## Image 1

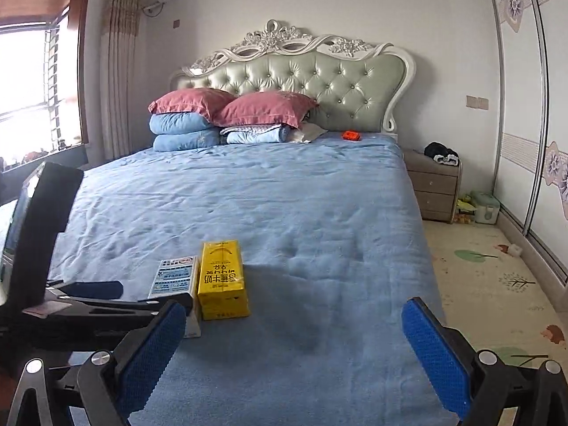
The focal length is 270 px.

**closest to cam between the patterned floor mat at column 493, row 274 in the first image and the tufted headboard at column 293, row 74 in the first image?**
It's the patterned floor mat.

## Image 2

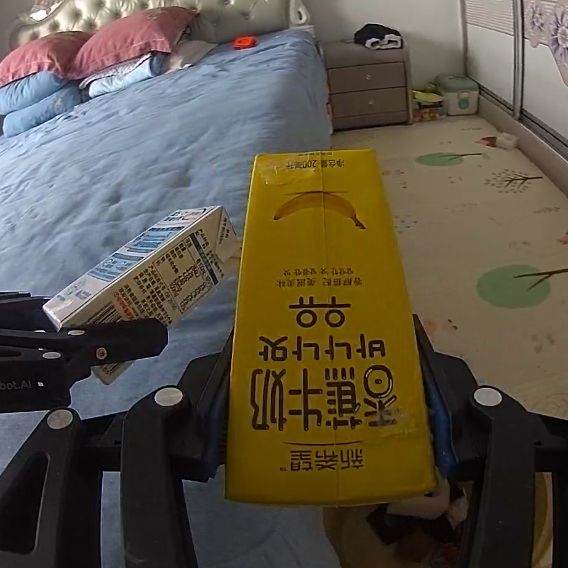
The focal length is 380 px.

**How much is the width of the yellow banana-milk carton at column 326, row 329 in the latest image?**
I'd put it at 0.049 metres.

